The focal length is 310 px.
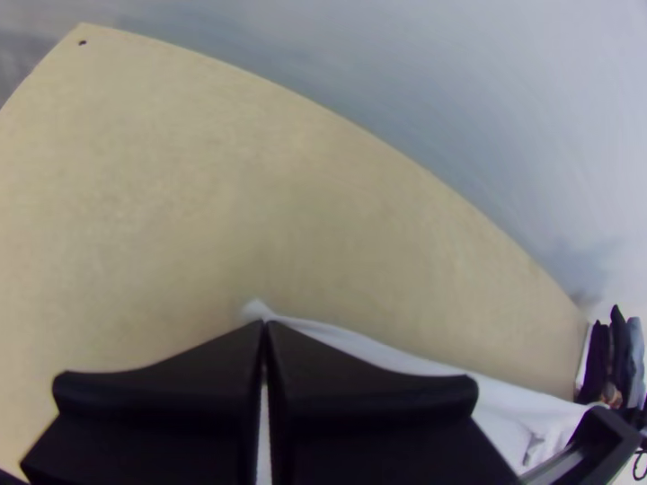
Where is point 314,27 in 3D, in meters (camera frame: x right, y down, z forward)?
(0.002, -0.235, 0.281)

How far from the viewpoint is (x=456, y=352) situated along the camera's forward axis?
24.8 cm

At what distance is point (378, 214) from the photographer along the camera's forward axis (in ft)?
0.782

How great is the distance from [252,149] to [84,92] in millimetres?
133

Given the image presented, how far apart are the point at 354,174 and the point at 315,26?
0.621 ft

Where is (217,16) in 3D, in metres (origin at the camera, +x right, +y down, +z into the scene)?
(-0.108, -0.264, 0.273)

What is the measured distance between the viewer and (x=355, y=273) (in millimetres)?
214

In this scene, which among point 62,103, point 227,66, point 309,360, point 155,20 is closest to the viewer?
point 309,360

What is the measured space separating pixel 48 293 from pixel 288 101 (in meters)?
0.217

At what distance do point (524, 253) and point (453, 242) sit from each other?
6.91 inches

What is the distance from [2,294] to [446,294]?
1.069ft

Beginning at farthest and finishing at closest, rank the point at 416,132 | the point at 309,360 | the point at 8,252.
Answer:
1. the point at 416,132
2. the point at 8,252
3. the point at 309,360

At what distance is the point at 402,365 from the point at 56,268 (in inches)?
9.02

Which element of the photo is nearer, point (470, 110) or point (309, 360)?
point (309, 360)

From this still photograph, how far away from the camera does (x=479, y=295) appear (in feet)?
0.923

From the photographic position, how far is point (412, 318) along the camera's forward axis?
229 millimetres

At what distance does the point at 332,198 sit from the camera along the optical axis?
221mm

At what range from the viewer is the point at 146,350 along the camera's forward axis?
0.139 meters

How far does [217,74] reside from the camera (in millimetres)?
204

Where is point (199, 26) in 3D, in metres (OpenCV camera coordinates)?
(-0.135, -0.264, 0.284)

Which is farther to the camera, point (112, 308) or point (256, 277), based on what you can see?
point (256, 277)

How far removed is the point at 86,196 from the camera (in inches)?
5.54
